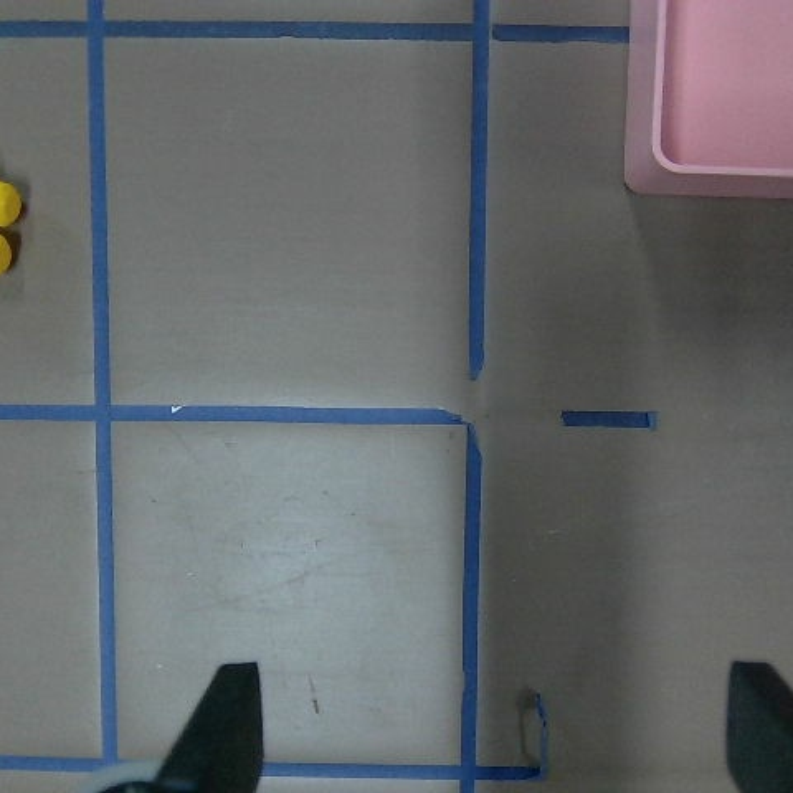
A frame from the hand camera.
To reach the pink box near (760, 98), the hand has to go right.
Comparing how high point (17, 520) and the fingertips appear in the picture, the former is higher.
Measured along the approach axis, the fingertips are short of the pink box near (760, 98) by 33.9 cm.
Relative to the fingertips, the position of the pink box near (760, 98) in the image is higher.
